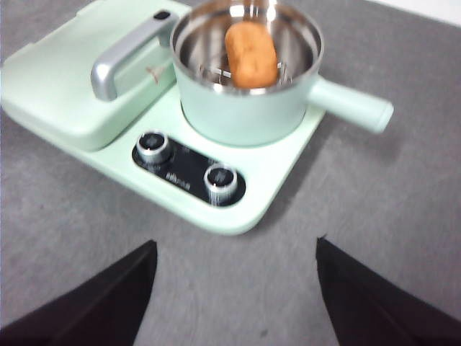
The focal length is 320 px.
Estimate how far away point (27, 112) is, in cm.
35.2
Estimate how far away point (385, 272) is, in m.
0.344
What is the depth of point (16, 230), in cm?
36.2
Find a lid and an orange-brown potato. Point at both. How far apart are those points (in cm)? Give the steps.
Lid: at (47, 95), depth ≈ 35.5 cm
Orange-brown potato: at (250, 48), depth ≈ 32.9 cm
Difference in the image plane ≈ 22.4 cm
Depth difference = 35.5 - 32.9 = 2.6 cm
Straight-line distance = √(difference in the image plane² + depth difference²) = √(22.4² + 2.6²) = 22.6 cm
